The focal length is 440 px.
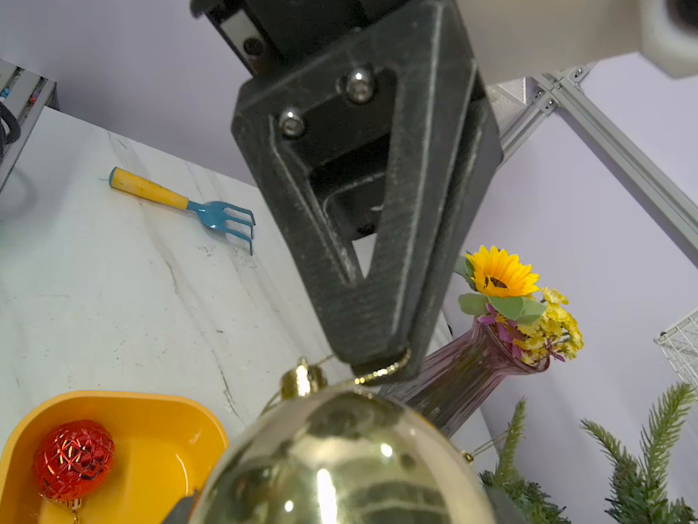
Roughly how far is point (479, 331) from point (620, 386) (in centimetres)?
26.8

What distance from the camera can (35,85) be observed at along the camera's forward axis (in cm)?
62.7

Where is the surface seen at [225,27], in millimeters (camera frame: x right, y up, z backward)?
(-35, 61, -124)

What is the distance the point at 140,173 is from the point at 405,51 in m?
0.63

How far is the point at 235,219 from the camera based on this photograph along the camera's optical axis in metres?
0.67

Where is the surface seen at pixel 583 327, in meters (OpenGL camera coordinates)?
(0.348, -0.090, -0.665)

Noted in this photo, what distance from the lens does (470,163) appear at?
4.66 inches

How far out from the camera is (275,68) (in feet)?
0.41

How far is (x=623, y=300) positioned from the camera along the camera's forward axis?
0.63m

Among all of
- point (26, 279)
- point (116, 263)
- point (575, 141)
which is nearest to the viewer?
point (26, 279)

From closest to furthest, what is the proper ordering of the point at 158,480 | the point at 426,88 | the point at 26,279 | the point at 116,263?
the point at 426,88 < the point at 158,480 < the point at 26,279 < the point at 116,263

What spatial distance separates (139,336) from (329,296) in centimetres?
44.7

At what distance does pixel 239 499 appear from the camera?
65mm

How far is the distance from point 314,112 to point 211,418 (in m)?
0.34

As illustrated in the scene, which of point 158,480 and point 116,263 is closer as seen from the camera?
point 158,480

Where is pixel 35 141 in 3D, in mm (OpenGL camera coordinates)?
(-407, 146, -565)

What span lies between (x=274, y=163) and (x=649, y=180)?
67.3 cm

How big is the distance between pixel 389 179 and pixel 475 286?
1.296 feet

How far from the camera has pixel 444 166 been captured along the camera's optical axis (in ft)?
0.33

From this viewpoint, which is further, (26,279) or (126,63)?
(126,63)

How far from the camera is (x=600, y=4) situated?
0.11 metres

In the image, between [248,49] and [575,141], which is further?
[575,141]

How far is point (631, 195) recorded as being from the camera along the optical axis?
65.4cm
